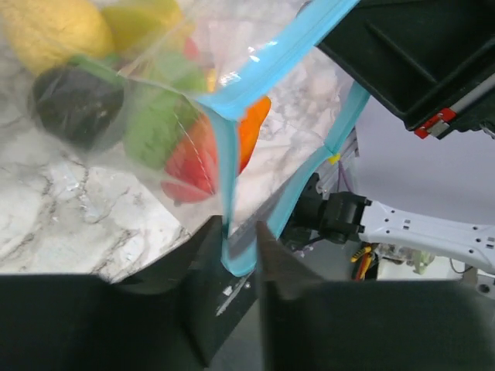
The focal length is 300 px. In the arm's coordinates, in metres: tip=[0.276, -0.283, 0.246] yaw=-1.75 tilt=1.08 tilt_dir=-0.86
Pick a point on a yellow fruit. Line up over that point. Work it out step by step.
Yellow fruit: at (47, 31)
Spot straight below the gripper: (66, 190)
Gap right in the image ≈ -0.026 m
Gap up in the image ≈ 0.125 m
Image right, in the arm's axes = (cos(yaw), sin(yaw)) = (cos(-1.75), sin(-1.75)) = (-0.178, -0.984)
Image up, in the arm's axes = (-sin(yaw), cos(yaw)) = (0.984, -0.178)
Move = gap right · image right + gap up · image up = -0.026 · (-0.178, -0.984) + 0.125 · (0.984, -0.178) = (0.128, 0.003) m
New position = tip + move = (0.276, -0.283) + (0.128, 0.003) = (0.404, -0.280) m
Length of the move = √(0.128² + 0.003²) = 0.128 m
Lined up already (within 0.02 m)? 0.128 ≥ 0.02, so no
